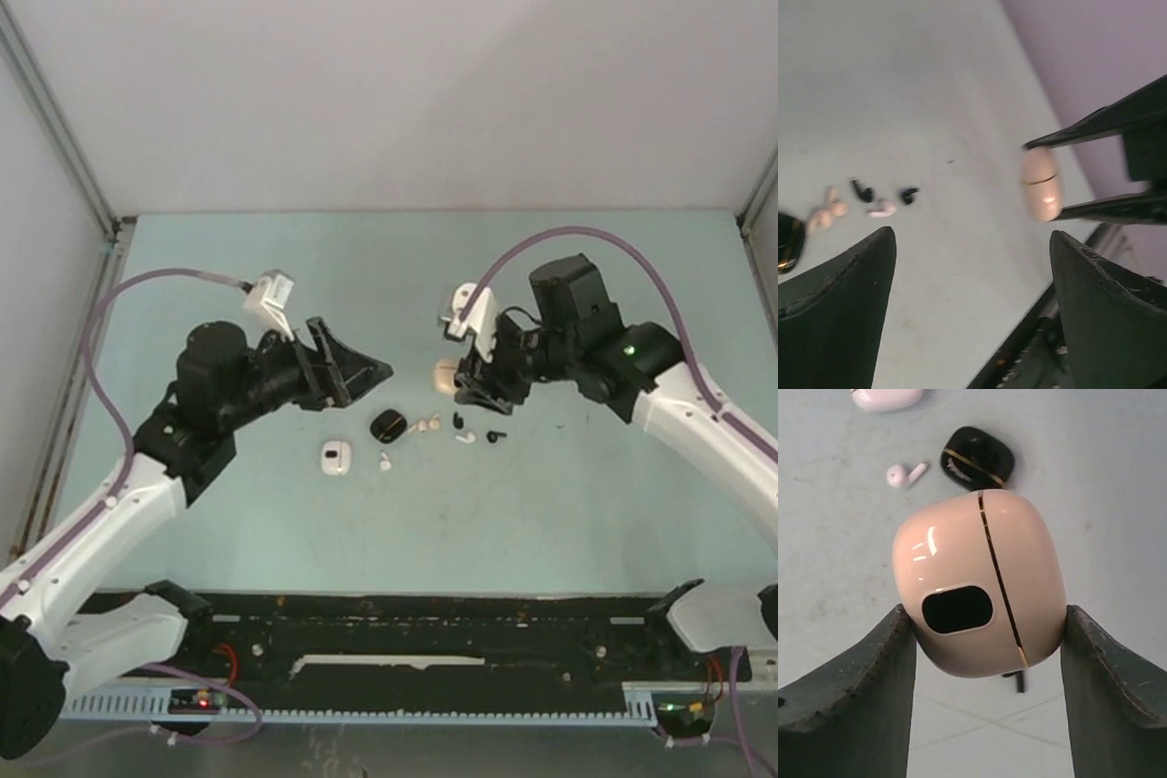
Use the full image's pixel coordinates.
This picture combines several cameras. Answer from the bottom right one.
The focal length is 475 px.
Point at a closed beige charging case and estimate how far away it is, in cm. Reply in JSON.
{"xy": [980, 581], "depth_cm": 12.2}
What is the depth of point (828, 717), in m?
0.068
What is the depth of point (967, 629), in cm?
12.7
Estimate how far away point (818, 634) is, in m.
0.342
